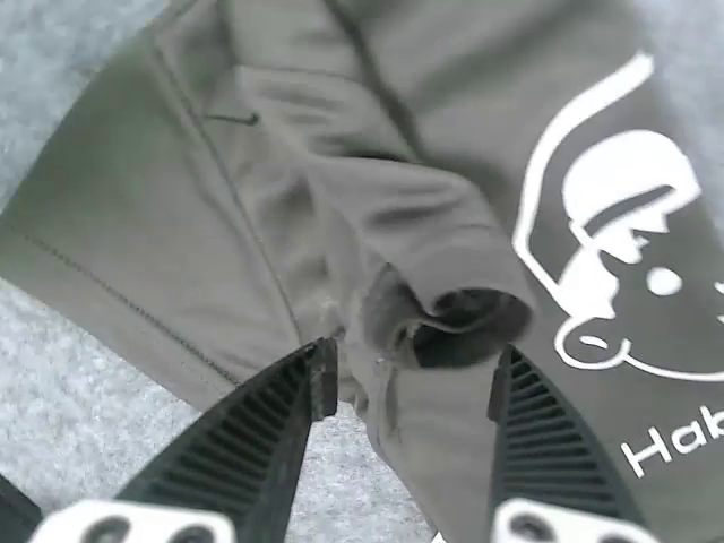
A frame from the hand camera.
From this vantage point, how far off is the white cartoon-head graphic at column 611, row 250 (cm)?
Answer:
Around 18.7 cm
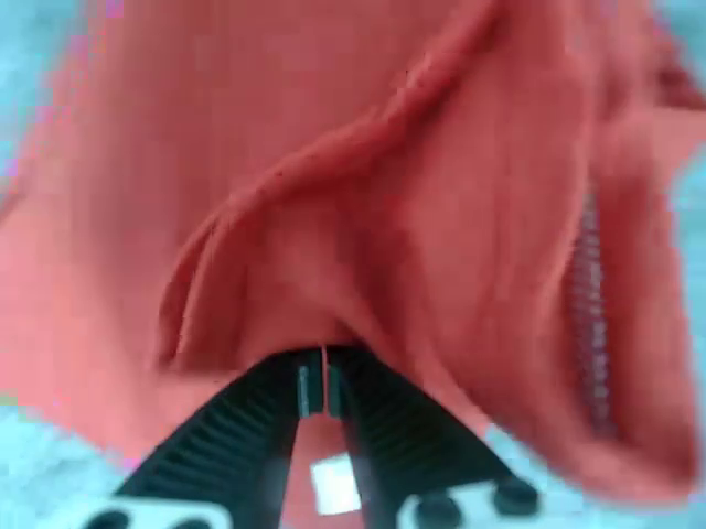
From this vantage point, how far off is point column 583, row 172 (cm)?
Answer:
Around 11.5 cm
